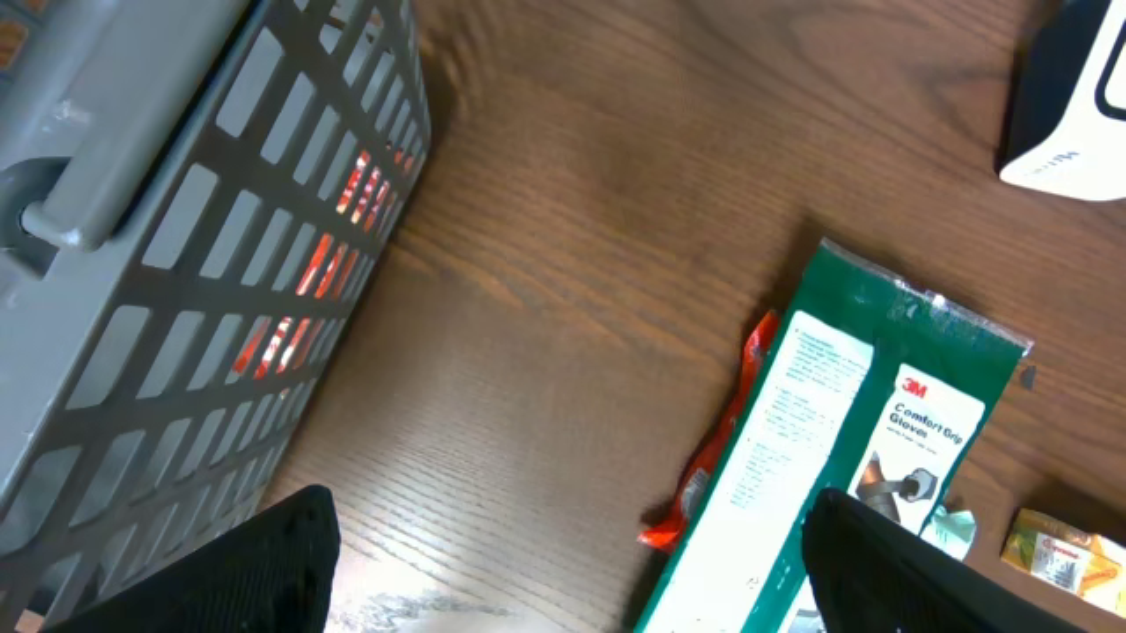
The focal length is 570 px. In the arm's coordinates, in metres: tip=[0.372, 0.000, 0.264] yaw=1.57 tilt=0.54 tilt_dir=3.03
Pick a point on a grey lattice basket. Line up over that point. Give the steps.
Grey lattice basket: at (169, 334)
Spot straight below the gripper: (535, 404)
Error right in the image ~ -0.102 m
Error up in the image ~ 0.033 m
Image right, in the arm's axes = (cos(yaw), sin(yaw)) = (cos(1.57), sin(1.57)) = (0.001, 1.000)
Image up, in the arm's axes = (-sin(yaw), cos(yaw)) = (-1.000, 0.001)
Move = error right * image right + error up * image up = -0.102 * (0.001, 1.000) + 0.033 * (-1.000, 0.001) = (-0.033, -0.102) m
New position = tip + move = (0.372, 0.000) + (-0.033, -0.102) = (0.339, -0.102) m
Length of the move = sqrt((-0.033)**2 + (-0.102)**2) = 0.107 m
Lined up before the move (within 0.02 m)? 0.107 >= 0.02, so no
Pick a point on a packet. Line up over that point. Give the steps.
Packet: at (889, 368)
Spot straight below the gripper: (535, 404)
Error right in the image ~ 0.204 m
Error up in the image ~ 0.025 m
Image right, in the arm's axes = (cos(yaw), sin(yaw)) = (cos(1.57), sin(1.57)) = (0.001, 1.000)
Image up, in the arm's axes = (-sin(yaw), cos(yaw)) = (-1.000, 0.001)
Move = error right * image right + error up * image up = 0.204 * (0.001, 1.000) + 0.025 * (-1.000, 0.001) = (-0.025, 0.204) m
New position = tip + move = (0.372, 0.000) + (-0.025, 0.204) = (0.347, 0.204) m
Length of the move = sqrt((-0.025)**2 + 0.204**2) = 0.206 m
Lined up before the move (within 0.02 m)? 0.206 >= 0.02, so no
